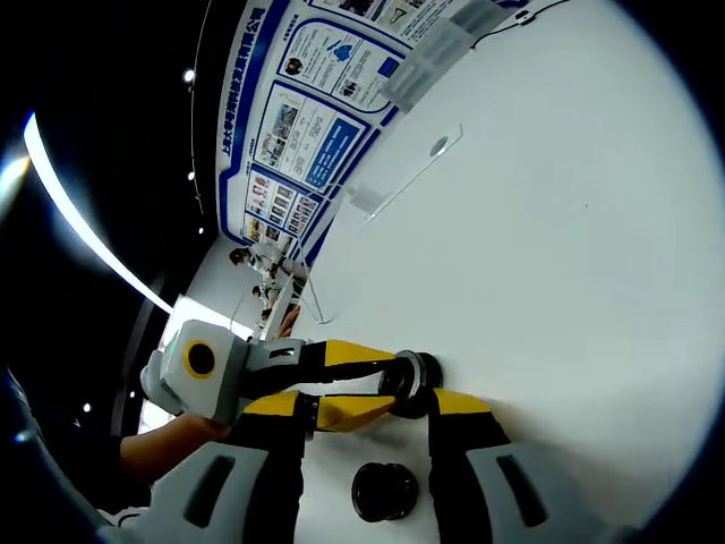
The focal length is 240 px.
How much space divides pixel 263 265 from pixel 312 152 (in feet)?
4.224

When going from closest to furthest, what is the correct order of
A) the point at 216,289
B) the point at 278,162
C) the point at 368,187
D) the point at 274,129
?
the point at 368,187
the point at 274,129
the point at 278,162
the point at 216,289

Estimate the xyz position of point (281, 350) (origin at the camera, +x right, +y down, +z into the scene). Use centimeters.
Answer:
(-6.5, 5.3, 16.9)

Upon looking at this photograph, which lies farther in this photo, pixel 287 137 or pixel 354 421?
pixel 287 137

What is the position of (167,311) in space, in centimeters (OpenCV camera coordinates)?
(-336.5, 50.8, 297.3)

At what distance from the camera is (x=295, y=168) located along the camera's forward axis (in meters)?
2.423

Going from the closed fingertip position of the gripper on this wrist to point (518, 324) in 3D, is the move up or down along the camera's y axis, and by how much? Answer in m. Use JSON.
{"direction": "up", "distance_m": 0.040}

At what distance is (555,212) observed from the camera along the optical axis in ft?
0.329

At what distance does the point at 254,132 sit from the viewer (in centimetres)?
201.3

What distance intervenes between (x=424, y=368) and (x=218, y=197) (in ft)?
13.279

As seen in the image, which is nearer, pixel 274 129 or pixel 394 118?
pixel 394 118

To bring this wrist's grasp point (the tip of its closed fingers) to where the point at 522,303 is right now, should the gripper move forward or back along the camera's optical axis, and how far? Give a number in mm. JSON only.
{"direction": "back", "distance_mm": 22}

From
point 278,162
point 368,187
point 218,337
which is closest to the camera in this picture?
point 218,337

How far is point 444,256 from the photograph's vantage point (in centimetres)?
18.6

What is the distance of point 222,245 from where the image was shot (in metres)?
4.025

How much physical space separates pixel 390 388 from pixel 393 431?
0.038 m

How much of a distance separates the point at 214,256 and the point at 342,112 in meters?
3.610

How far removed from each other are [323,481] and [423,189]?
35.5 cm

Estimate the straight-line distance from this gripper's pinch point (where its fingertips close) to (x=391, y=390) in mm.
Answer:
14

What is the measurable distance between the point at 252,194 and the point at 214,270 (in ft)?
6.199

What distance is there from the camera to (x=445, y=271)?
17.7 centimetres

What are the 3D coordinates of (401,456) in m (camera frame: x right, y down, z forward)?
(0.022, 0.110, 0.121)

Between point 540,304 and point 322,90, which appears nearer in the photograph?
point 540,304

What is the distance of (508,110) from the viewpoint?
0.175 metres

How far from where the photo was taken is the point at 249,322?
4.013 meters

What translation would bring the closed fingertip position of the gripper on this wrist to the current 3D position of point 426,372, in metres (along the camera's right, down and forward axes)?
(0.030, -0.009, 0.002)

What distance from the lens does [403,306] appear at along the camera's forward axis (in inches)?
8.18
